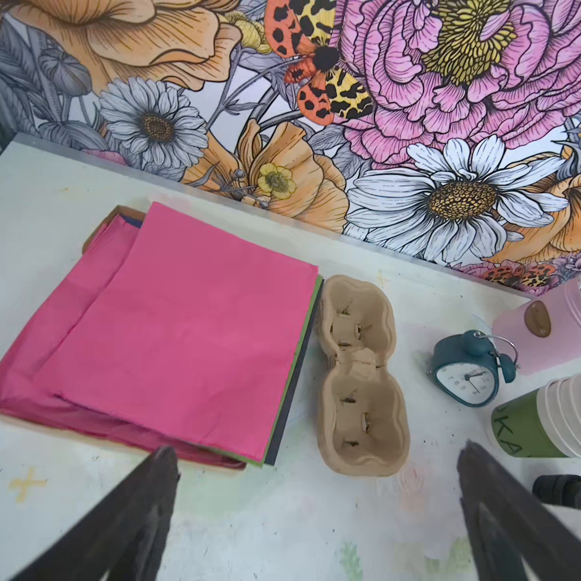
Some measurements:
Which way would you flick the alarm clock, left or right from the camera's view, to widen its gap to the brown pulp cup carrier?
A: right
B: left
A
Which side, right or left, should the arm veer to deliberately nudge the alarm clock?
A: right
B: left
A
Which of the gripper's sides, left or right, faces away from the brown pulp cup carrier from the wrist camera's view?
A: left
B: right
A
